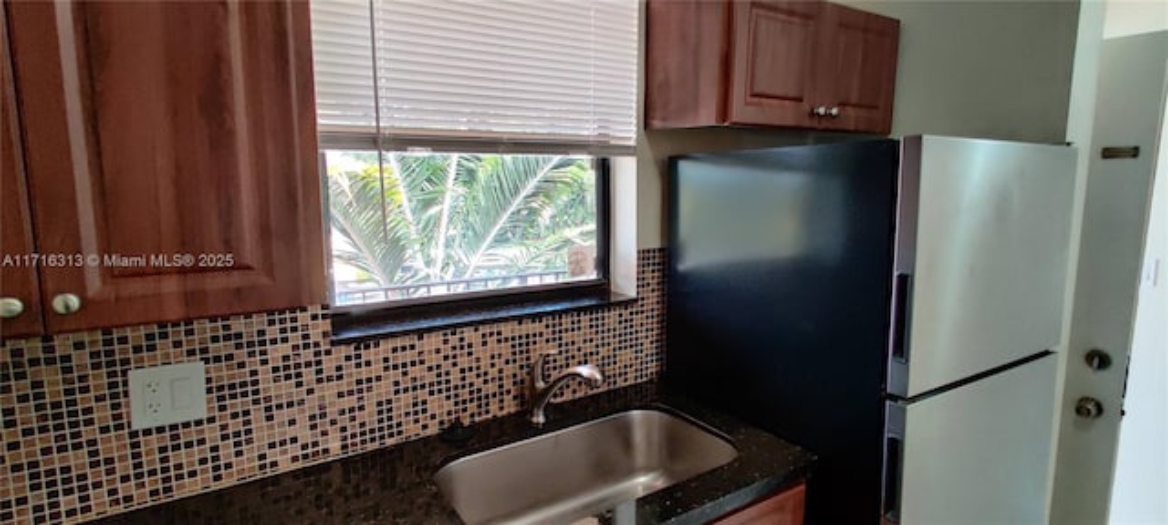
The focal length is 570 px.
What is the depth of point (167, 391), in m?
1.122
